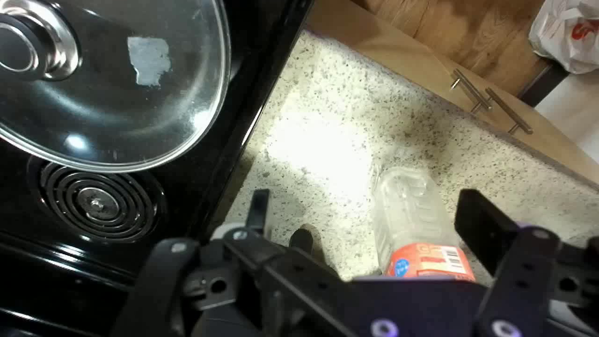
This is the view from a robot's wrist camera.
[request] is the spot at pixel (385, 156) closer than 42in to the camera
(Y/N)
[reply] Y
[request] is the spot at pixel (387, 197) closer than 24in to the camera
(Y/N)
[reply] Y
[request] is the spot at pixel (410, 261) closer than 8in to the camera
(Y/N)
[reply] N
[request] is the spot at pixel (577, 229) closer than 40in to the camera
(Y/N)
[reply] Y
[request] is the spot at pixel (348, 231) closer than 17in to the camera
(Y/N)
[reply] N
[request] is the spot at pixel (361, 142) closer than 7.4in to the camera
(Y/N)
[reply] N
